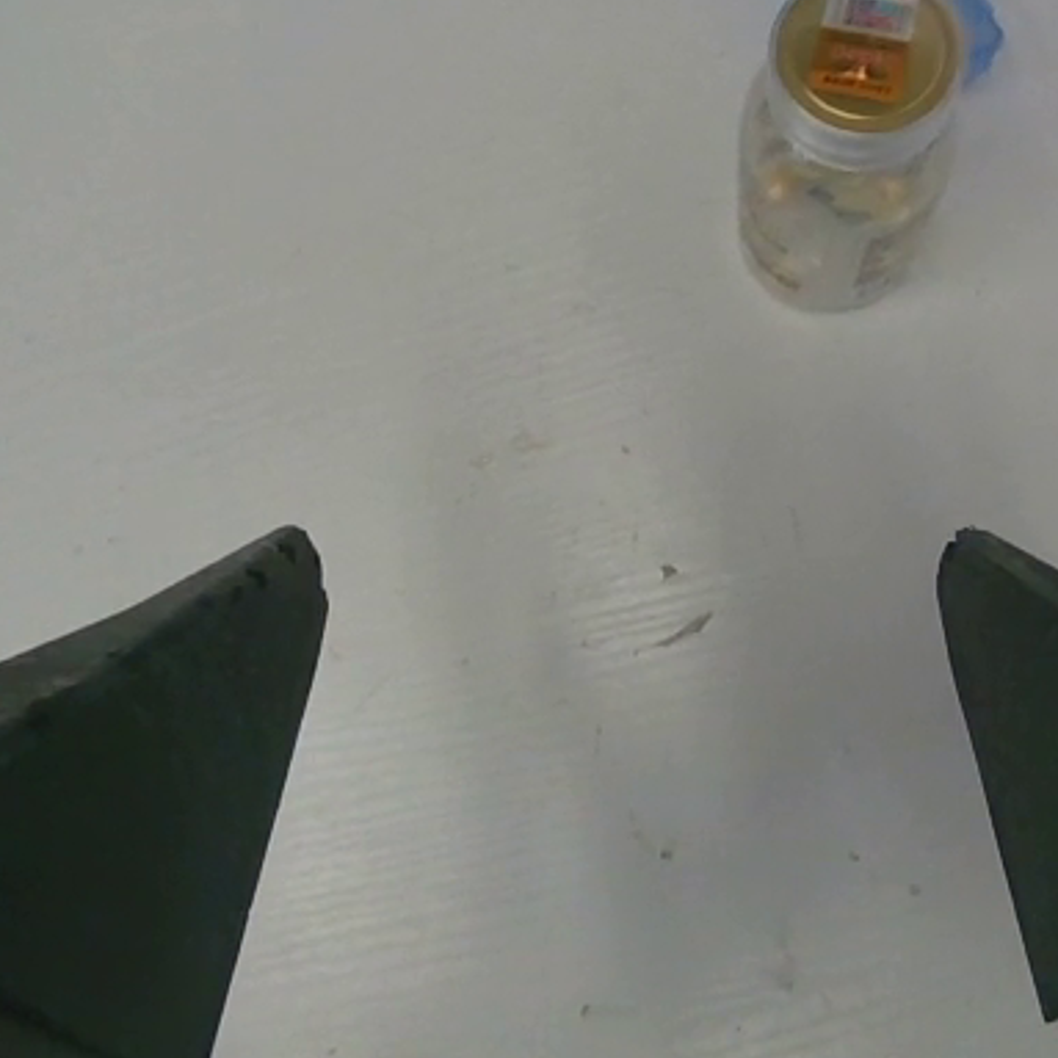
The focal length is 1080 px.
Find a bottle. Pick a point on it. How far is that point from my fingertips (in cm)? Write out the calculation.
Where the fingertips would meet: pixel (632, 555), depth ≈ 14.9 cm
Bottle: pixel (843, 142), depth ≈ 21.5 cm
Forward = object depth − fingertip depth = 21.5 − 14.9 = 6.6 cm
Right of the fingertips ≈ 4.2 cm
Down from the fingertips ≈ -7.5 cm
Total distance = √(forward² + right² + down²) = √(6.6² + 4.2² + (-7.5)²) = 10.8 cm
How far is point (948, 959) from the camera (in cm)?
26.4
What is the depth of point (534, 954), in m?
0.272
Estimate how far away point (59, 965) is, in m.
0.083
